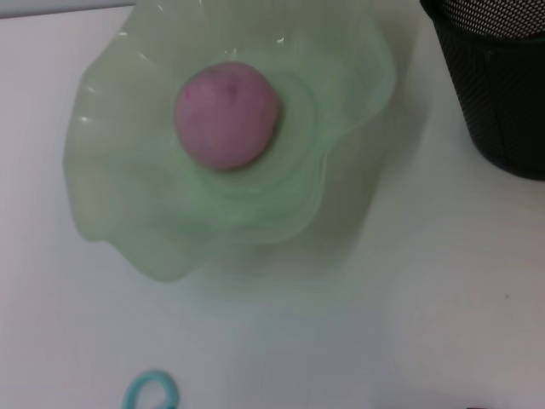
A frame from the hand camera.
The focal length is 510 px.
(1) Can you estimate how wide the peach actually is?
Solution: About 65 mm.
(2) Looking at this photo, what's the depth of the plate?
Solution: About 319 mm.
(3) how far is the plate located at (128, 196) from the peach located at (226, 114) in real life
Solution: About 83 mm.
(4) Which object lies further away from the lens, the holder or the peach?
Solution: The peach.
